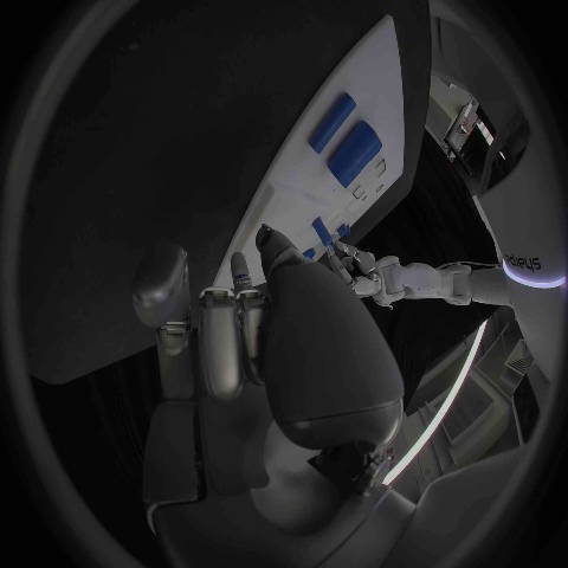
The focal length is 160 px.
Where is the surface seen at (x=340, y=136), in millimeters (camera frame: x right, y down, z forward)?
(63, -124, 134)

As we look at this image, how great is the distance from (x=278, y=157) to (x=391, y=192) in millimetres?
474

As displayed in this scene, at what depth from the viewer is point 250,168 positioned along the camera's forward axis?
124 mm

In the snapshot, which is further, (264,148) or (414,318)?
(414,318)

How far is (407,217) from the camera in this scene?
1.133m

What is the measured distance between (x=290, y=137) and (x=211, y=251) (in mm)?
132

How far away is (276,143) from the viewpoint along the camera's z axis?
0.117m

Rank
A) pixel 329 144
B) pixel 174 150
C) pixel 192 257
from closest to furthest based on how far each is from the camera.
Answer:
pixel 174 150
pixel 329 144
pixel 192 257

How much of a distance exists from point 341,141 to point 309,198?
0.070 meters

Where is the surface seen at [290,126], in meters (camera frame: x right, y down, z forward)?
(0.009, -0.105, 0.108)

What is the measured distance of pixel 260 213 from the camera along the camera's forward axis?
15.2cm

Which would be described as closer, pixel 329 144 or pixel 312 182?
pixel 329 144

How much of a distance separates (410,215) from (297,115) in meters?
1.604

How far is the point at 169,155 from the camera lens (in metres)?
0.076

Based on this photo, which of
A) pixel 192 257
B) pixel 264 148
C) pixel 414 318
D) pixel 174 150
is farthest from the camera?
pixel 414 318

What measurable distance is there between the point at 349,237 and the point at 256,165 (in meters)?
0.513

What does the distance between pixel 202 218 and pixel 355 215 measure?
37.3 centimetres

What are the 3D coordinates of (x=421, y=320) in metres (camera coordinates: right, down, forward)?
(1.239, 0.258, 1.049)

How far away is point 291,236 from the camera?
23.5 cm

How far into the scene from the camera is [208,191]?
0.117 m

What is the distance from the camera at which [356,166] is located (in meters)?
0.140

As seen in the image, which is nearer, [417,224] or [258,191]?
[258,191]

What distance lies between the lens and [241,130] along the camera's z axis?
3.65 inches
